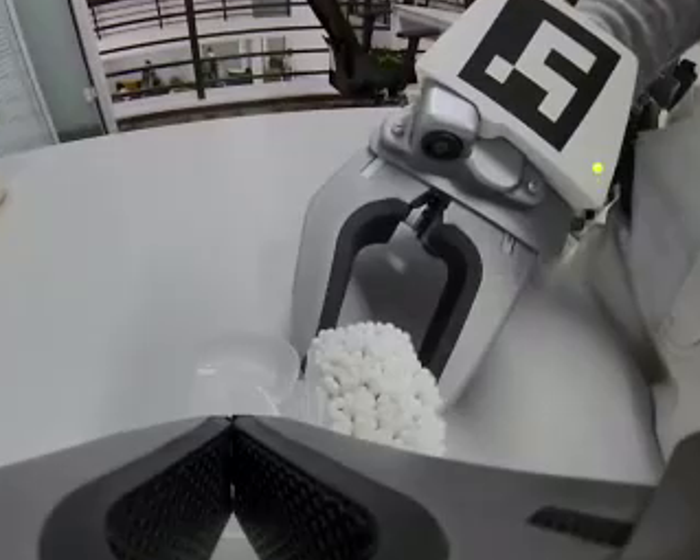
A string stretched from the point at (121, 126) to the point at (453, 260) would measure 275 cm.
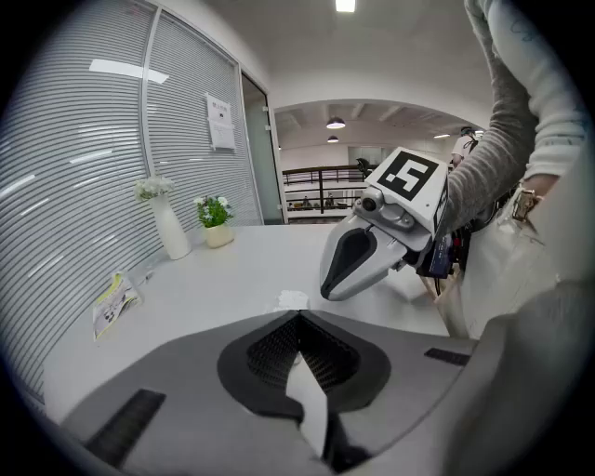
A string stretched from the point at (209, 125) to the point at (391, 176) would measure 135 cm.
